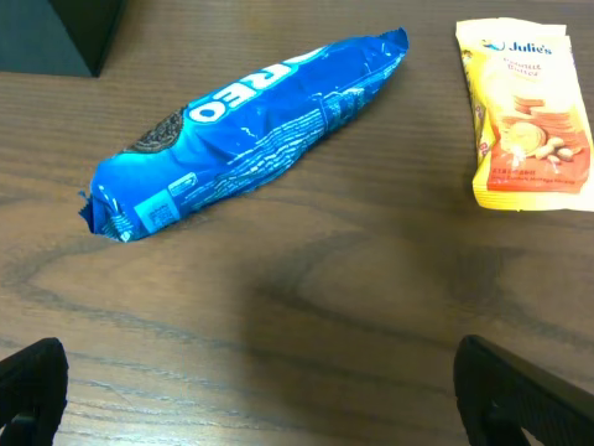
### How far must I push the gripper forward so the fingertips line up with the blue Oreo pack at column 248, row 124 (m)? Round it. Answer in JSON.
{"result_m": 0.12}

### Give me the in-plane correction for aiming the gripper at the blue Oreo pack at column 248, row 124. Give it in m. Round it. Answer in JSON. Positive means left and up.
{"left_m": 0.00, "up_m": 0.03}

